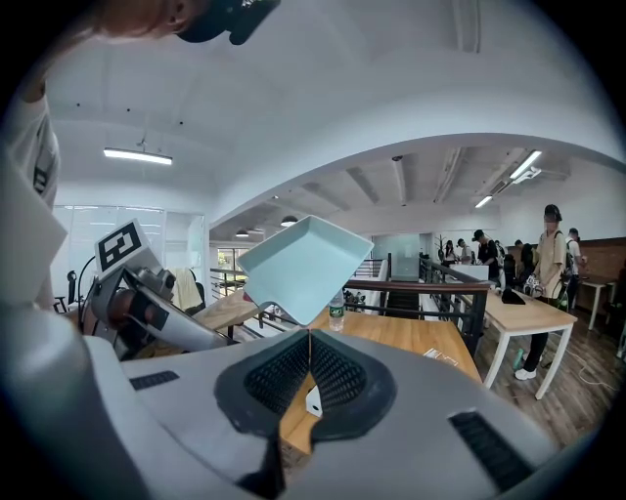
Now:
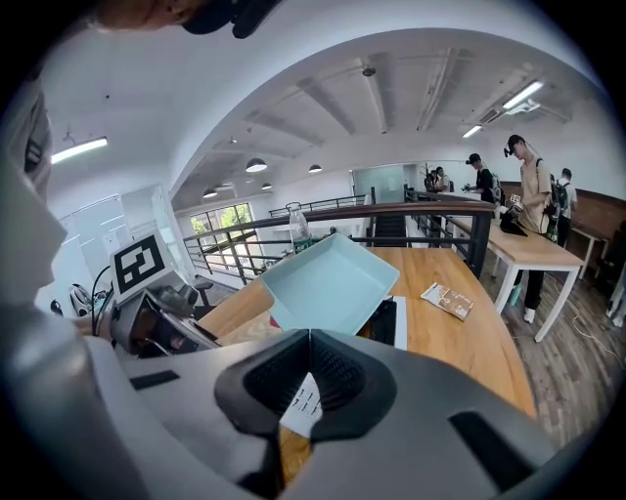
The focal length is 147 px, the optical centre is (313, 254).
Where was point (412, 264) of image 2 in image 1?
[418, 333]
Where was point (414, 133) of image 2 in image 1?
[431, 205]
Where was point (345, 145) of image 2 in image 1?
[368, 213]
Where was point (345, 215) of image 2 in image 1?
[368, 287]
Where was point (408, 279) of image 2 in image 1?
[413, 344]
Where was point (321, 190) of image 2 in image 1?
hidden
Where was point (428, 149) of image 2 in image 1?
[443, 219]
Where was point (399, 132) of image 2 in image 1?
[417, 204]
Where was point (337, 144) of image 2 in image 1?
[362, 211]
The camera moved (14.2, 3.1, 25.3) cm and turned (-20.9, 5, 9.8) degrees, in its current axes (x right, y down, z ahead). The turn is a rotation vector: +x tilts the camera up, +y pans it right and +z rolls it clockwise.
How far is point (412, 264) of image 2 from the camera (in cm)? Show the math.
Same point in image 1: (418, 333)
Lens distortion: too large to triangulate
Estimated depth ~ 58.9 cm
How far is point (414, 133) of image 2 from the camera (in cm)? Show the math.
Same point in image 1: (431, 205)
Lens distortion: too large to triangulate
Estimated depth ~ 385.1 cm
